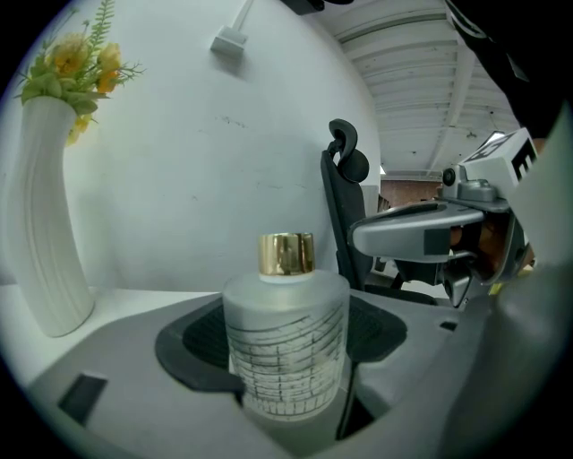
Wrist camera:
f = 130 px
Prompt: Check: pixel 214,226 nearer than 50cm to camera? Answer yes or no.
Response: Yes

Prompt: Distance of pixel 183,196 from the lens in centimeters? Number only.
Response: 20.2

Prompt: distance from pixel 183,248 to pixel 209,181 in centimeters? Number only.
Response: 13.6

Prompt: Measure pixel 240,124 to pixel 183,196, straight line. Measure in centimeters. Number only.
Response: 20.4

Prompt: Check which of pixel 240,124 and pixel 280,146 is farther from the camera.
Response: pixel 280,146

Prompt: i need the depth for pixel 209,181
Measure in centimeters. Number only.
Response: 23.2

